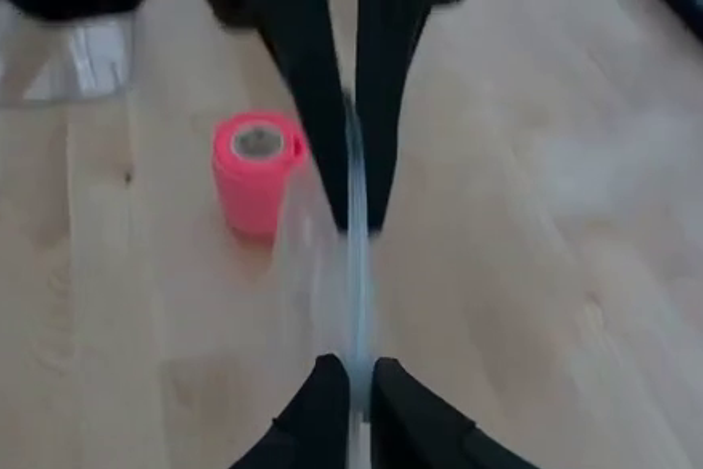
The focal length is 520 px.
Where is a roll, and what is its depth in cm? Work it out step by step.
Position in the image: (258, 138)
Edges: (228, 223), (273, 112)
Apparent size = √((273 − 228)² + (223 − 112)²) = 120 px
Real size ≈ 6.9 cm
Depth = focal length × real size / apparent size = 520 × 6.9 / 120 = 29.9 cm
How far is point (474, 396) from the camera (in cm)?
28.2
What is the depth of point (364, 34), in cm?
11.5
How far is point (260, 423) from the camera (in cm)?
26.9
